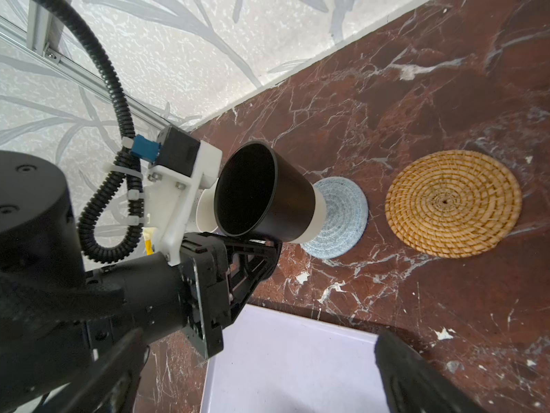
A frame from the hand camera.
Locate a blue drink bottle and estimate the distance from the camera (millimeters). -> I can't spot any blue drink bottle.
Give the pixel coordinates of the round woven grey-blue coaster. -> (342, 223)
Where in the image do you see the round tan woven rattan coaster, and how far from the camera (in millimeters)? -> (452, 201), 249 mm
